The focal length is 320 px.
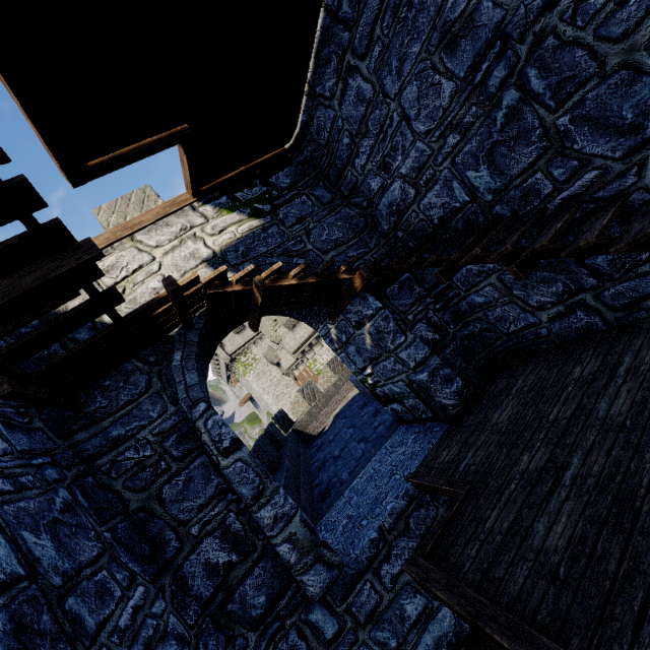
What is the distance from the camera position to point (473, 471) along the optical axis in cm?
405

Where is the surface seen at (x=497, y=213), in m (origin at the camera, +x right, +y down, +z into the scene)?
(2.42, -1.56, 4.56)

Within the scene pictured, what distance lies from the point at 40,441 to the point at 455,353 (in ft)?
19.8

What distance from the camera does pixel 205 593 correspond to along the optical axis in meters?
3.91

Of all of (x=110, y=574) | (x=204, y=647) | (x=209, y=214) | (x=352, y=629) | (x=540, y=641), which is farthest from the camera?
(x=209, y=214)

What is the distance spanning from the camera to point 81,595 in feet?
8.33

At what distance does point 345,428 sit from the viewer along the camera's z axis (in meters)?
11.7

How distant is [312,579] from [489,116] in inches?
240

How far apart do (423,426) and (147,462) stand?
4809 mm

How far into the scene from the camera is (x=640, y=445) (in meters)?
2.70

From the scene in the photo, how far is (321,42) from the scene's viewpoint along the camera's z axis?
16.0 feet

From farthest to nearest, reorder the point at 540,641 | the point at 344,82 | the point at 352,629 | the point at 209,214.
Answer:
1. the point at 209,214
2. the point at 344,82
3. the point at 352,629
4. the point at 540,641

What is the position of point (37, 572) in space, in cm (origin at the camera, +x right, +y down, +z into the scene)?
(-207, 178, 234)

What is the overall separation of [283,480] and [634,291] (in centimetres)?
655

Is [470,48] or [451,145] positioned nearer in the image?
[470,48]

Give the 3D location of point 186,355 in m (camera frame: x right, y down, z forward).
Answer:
(-2.01, 0.45, 4.72)

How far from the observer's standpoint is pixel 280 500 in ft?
14.1

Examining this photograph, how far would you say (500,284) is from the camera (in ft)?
17.1

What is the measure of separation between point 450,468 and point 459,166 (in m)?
4.21

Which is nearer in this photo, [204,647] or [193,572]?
[204,647]

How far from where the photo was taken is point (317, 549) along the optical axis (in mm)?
4199

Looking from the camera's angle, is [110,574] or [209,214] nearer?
[110,574]

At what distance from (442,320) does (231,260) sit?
4.00 metres
